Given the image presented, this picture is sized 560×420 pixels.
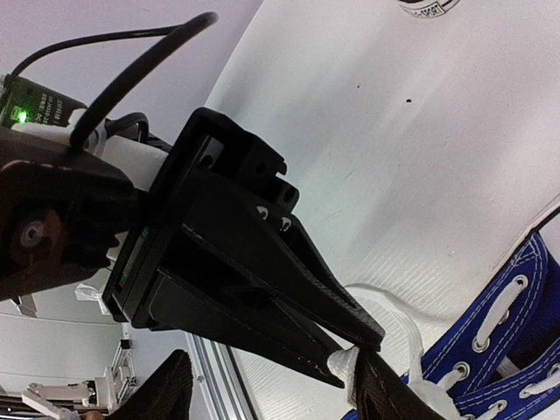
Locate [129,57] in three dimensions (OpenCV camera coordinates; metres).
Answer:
(-0.262, -0.280, 0.459)

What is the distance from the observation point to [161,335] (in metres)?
0.544

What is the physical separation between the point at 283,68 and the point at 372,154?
20.2cm

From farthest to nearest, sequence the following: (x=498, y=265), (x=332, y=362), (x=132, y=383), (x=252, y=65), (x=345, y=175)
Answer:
(x=132, y=383), (x=252, y=65), (x=345, y=175), (x=498, y=265), (x=332, y=362)

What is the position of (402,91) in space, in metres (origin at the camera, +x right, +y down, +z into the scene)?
(0.107, -0.100, 0.224)

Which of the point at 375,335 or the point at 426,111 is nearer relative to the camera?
the point at 375,335

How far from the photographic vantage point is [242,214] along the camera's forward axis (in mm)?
99

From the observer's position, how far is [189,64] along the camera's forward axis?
0.512m

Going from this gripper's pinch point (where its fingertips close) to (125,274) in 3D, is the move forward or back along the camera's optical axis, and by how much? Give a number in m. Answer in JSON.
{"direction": "forward", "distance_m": 0.018}

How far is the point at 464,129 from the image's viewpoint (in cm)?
17.9

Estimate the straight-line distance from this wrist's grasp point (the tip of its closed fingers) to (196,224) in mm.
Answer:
55

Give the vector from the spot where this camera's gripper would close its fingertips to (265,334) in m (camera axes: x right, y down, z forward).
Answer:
(-0.005, -0.011, -0.002)

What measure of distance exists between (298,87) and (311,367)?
0.315 metres

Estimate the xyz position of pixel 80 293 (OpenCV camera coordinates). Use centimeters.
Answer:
(-56.2, 24.2, 73.5)

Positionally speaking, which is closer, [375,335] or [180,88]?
[375,335]

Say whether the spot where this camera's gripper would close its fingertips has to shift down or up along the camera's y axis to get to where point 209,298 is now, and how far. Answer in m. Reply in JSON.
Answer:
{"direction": "up", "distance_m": 0.022}

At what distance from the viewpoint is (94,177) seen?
6.5cm

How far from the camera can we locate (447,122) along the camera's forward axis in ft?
0.623

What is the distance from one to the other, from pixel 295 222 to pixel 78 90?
0.550 m

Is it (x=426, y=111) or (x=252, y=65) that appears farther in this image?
(x=252, y=65)

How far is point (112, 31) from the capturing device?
1.360 feet

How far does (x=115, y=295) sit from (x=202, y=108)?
0.087 m

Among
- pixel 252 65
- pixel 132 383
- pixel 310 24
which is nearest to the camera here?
pixel 310 24

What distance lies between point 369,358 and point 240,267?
51mm

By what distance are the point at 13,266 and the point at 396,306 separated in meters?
0.220

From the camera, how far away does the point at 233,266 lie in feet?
0.315

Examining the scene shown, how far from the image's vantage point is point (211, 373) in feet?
1.195
